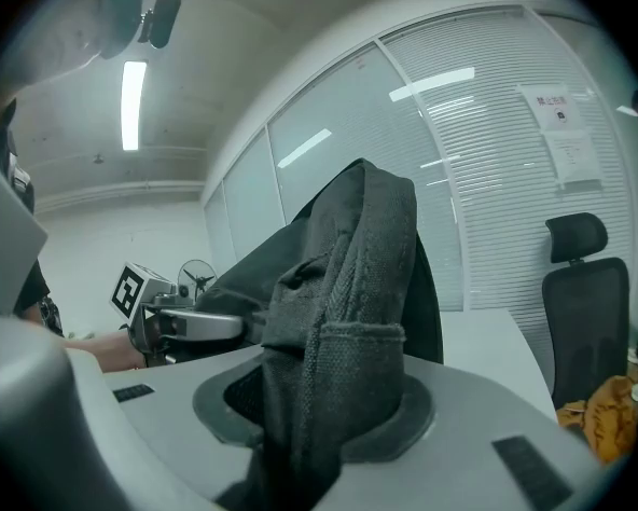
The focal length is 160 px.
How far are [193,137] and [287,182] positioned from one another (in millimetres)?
2495

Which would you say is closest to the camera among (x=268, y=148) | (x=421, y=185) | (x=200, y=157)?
(x=421, y=185)

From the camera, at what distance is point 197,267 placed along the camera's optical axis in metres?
2.170

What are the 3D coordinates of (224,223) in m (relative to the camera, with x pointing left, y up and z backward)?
(1.246, 0.429, -1.951)

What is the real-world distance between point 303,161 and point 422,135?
29.53 inches

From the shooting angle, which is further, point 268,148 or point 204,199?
point 204,199

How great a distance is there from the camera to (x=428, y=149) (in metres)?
0.594

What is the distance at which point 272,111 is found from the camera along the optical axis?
1.114 metres

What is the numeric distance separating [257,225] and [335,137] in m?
1.025

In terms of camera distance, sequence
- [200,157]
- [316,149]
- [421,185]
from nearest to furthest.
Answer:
1. [421,185]
2. [316,149]
3. [200,157]

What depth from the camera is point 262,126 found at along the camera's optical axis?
1214 mm

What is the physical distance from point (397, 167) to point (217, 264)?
105.53 inches

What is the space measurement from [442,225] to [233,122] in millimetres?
2337

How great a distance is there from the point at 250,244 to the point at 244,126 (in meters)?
1.288

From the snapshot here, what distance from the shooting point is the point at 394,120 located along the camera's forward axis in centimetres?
64.7

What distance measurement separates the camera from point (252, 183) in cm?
144.0

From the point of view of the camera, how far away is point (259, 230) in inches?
58.10

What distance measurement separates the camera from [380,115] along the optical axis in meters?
0.683

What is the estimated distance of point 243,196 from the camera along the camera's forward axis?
62.18 inches

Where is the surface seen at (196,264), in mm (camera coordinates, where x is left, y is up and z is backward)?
(1913, -133, -2173)

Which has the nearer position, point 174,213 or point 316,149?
point 316,149

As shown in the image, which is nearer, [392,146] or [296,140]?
[392,146]

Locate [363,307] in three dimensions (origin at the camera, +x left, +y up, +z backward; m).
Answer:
(-0.018, -0.021, -0.062)
